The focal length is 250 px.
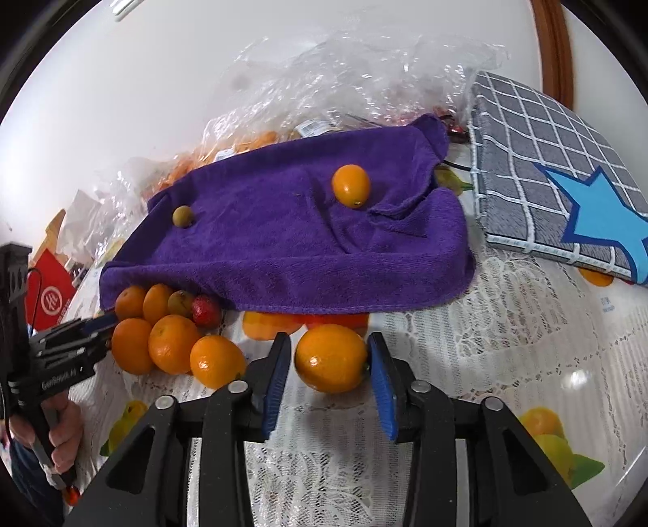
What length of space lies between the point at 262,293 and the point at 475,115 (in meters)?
0.284

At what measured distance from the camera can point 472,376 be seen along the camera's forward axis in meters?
0.100

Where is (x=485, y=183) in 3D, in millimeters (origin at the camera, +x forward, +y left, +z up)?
(158, -123, 73)

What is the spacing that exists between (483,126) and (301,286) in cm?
23.7

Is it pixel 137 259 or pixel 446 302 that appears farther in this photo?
pixel 137 259

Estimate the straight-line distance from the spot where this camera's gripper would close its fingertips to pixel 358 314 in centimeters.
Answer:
2.4

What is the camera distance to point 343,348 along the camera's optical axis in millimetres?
104

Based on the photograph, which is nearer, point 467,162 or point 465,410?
point 465,410

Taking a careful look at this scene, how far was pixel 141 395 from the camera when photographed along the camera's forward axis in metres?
0.132

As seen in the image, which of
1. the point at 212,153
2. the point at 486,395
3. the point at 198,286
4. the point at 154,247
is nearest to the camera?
the point at 486,395

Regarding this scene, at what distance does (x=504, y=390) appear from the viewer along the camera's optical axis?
90 mm

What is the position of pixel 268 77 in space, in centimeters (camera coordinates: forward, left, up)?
(30.7, 9.9, 32.7)

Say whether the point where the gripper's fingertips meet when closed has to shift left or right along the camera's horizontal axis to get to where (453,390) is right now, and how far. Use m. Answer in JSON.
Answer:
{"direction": "right", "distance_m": 0.058}

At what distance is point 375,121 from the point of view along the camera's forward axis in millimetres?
274

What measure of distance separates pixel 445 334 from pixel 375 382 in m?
0.052

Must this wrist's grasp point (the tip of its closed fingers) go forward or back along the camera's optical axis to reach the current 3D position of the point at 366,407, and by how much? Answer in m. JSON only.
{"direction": "back", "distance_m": 0.023}

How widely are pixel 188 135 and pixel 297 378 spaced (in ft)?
1.763

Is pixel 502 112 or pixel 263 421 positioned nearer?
pixel 263 421

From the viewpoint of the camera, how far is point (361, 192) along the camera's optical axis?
187 mm

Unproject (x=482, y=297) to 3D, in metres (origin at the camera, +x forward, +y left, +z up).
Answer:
(0.127, -0.090, -0.013)

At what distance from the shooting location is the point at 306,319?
5.83 inches

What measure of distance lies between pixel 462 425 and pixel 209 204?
33.2cm

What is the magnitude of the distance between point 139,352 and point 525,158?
1.210 feet

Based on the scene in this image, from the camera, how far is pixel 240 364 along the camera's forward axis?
0.122 metres

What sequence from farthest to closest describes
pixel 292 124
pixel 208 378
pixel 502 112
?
pixel 292 124, pixel 502 112, pixel 208 378

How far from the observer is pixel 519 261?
0.431 ft

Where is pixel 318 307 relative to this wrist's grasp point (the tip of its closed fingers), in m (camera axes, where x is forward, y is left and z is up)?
(0.011, 0.007, 0.018)
